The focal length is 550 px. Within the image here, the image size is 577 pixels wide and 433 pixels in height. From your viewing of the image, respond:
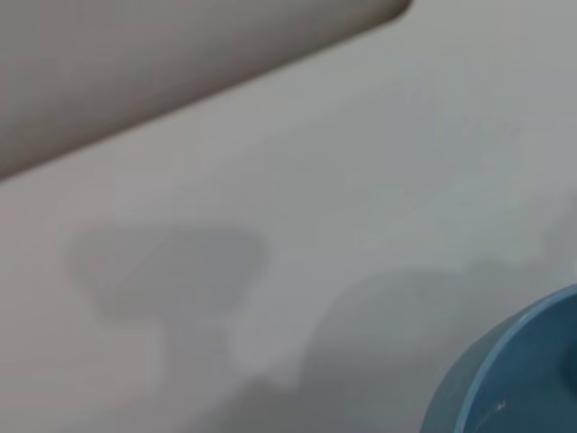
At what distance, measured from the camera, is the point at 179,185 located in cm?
33.1

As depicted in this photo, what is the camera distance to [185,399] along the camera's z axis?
0.904 ft

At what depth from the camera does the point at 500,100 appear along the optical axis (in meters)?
0.36

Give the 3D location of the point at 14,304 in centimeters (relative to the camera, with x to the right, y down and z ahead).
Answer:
(-14.1, 4.5, 29.3)

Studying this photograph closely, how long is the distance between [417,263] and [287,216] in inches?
3.14

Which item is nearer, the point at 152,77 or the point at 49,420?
the point at 49,420

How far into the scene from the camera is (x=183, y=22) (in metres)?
0.34

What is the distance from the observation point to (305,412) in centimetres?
27.6

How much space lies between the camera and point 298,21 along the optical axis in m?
0.39

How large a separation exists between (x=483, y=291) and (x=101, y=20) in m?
0.26

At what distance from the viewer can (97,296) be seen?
29.7 cm

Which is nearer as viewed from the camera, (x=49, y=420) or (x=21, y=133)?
(x=49, y=420)

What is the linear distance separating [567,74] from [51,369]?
36.2 centimetres

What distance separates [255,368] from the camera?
0.28m

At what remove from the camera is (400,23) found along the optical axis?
39.0 centimetres

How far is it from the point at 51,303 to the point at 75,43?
0.15m

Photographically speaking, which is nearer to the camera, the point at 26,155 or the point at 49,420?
the point at 49,420

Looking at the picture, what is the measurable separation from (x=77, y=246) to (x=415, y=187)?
0.20 m

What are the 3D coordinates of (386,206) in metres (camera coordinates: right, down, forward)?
(0.062, -0.008, 0.328)

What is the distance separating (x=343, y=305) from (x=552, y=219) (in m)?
0.14

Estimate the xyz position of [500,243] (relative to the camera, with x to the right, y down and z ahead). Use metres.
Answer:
(0.127, 0.014, 0.321)
